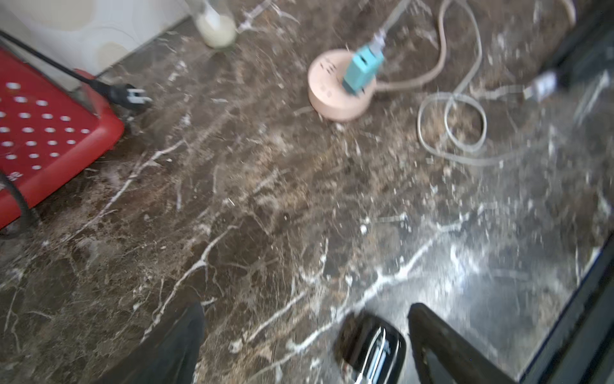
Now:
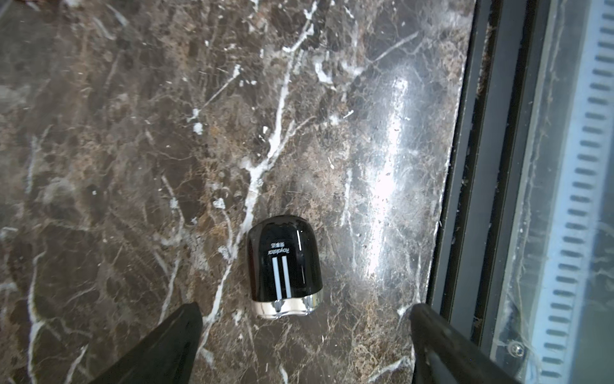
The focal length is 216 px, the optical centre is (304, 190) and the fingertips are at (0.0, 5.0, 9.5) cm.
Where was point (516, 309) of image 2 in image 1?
out of view
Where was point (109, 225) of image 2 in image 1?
[280, 241]
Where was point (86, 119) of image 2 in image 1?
[308, 180]
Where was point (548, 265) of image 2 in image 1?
out of view
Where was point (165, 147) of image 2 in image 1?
[338, 224]
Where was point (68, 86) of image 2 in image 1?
[311, 160]
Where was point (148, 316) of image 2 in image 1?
[263, 312]
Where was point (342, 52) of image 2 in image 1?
[473, 252]
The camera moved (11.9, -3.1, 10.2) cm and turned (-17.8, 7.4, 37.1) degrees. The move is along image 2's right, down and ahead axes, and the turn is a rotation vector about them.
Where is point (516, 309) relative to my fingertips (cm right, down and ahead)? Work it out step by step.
Same point in image 1: out of view, so can't triangulate
Depth ~ 18.3 cm
Right of the camera ~ 18.1 cm
Down from the camera ~ 9.5 cm
Offset = (right, down, depth) - fingertips = (18.1, 9.5, 18.3) - (0.0, 5.0, 9.5) = (18.1, 4.5, 8.8) cm
Between the fingers? no
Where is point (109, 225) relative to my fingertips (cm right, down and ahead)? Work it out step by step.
Same point in image 1: (280, 241)
Lens distortion: small
Corrected for the turn = (280, 241) rotated by (17.8, -7.4, -37.1) degrees = (269, 190)
Disparity in x = 269 - 109 = 160 px
Pixels from centre = 269 - 304 = -35 px
Depth = (focal length * move right - pixels from centre * move ahead) / disparity = (216 * 11.9 - (-35) * 10.2) / 160 = (2570.4 - (-357)) / 160 = 2927.4 / 160 = 18.3 cm
Right of the camera ~ -16.6 cm
Down from the camera ~ 2.8 cm
Offset = (right, down, depth) - fingertips = (-16.6, 2.8, 18.3) - (0.0, 5.0, 9.5) = (-16.6, -2.2, 8.8) cm
Between the fingers? no
